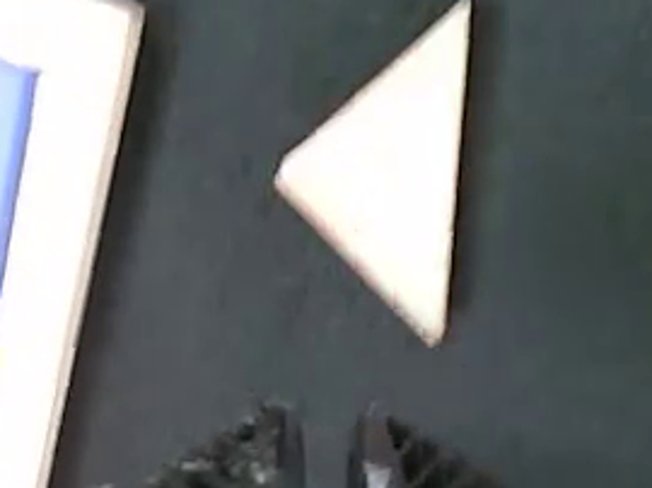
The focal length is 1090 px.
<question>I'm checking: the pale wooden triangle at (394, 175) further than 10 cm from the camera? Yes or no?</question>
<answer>Yes.</answer>
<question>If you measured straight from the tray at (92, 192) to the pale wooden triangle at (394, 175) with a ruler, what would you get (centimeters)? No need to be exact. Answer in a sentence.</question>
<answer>distance from the tray at (92, 192) to the pale wooden triangle at (394, 175) is roughly 4 cm</answer>
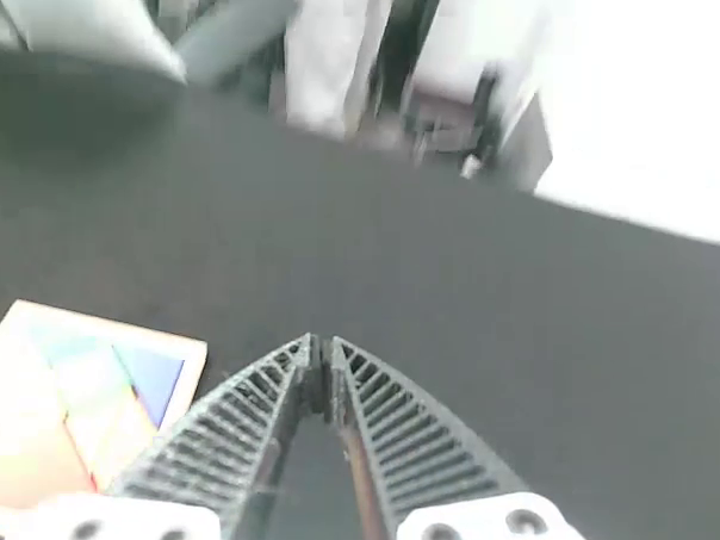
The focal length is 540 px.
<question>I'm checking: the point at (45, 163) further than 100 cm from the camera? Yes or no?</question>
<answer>No.</answer>
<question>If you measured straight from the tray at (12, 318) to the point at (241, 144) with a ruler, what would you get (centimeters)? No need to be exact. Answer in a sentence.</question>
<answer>distance from the tray at (12, 318) to the point at (241, 144) is roughly 22 cm</answer>
